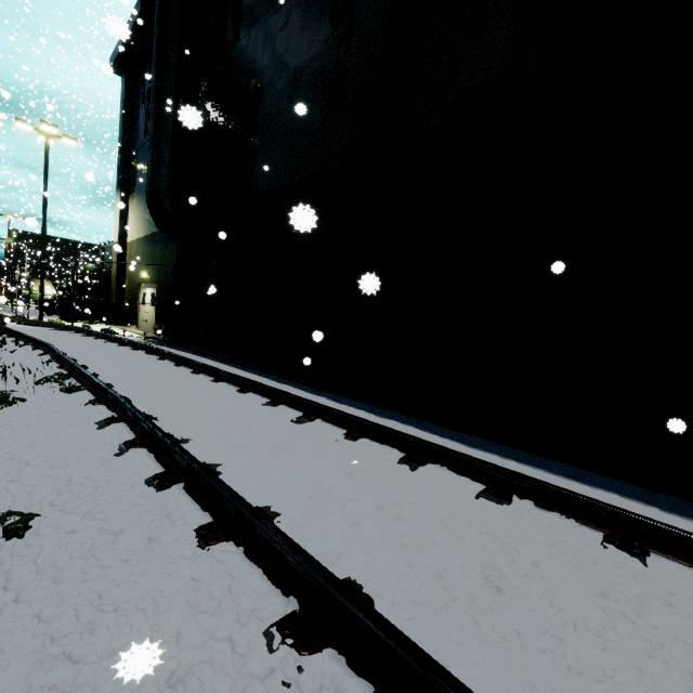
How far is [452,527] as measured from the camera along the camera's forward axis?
240 centimetres

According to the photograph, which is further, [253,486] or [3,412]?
[3,412]

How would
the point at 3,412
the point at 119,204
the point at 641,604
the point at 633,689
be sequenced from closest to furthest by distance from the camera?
the point at 633,689, the point at 641,604, the point at 3,412, the point at 119,204

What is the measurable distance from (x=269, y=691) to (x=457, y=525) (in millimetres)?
1613

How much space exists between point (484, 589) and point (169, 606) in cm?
156

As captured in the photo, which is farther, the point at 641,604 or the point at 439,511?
the point at 439,511

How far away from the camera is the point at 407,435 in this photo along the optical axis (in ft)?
12.2

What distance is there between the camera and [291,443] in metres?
3.71

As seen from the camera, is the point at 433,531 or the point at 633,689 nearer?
the point at 633,689

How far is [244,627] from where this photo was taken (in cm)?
147

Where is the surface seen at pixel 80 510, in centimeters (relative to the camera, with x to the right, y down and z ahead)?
(-175, 108, 229)

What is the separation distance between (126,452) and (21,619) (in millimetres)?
1671

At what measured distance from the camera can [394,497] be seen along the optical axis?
2.74m

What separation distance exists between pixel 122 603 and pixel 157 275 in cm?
1771

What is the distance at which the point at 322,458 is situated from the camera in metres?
3.43

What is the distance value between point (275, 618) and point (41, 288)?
77.6 ft

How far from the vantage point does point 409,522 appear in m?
2.41

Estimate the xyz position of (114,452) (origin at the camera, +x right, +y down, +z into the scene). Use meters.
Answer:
(-2.08, 0.94, 3.10)

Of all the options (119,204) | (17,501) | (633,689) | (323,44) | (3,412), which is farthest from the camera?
(323,44)

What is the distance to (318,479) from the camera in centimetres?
295

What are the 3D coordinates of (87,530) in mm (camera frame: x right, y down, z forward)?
(-1542, 1091, 2061)

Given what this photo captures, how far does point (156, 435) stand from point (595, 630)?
328 centimetres

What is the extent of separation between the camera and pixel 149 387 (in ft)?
18.6
